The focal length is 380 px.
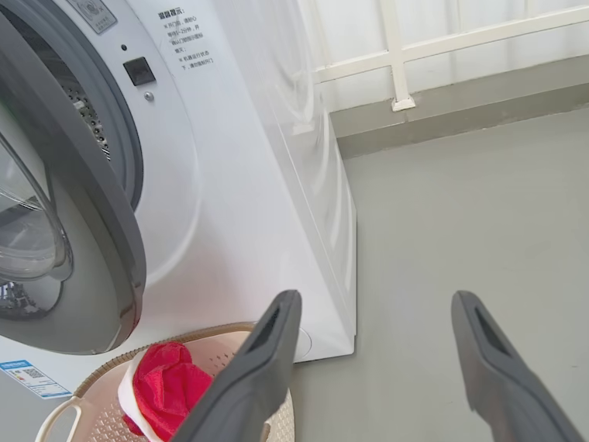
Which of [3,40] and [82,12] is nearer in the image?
[3,40]

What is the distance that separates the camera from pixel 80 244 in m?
0.330

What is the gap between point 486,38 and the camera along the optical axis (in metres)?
1.187

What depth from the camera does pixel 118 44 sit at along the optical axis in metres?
0.399

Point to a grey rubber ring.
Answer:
(129,148)

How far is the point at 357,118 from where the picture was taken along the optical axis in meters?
1.341

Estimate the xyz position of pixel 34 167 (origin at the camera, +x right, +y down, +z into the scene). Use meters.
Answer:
(-0.171, -0.034, 0.289)

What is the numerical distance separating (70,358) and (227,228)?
406 mm

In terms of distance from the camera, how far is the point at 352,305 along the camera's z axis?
2.121 feet

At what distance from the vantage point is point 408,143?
1235 mm

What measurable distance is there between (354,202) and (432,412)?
63.0 cm

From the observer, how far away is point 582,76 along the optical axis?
1.073 m

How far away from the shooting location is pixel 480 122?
1.152 m

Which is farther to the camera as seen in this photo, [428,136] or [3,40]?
[428,136]

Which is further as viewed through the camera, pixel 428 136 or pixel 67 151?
pixel 428 136

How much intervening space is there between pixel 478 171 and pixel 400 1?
60.7cm

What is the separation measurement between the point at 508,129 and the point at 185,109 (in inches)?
40.95

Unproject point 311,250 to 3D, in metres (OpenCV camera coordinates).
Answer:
(0.021, 0.038, 0.484)
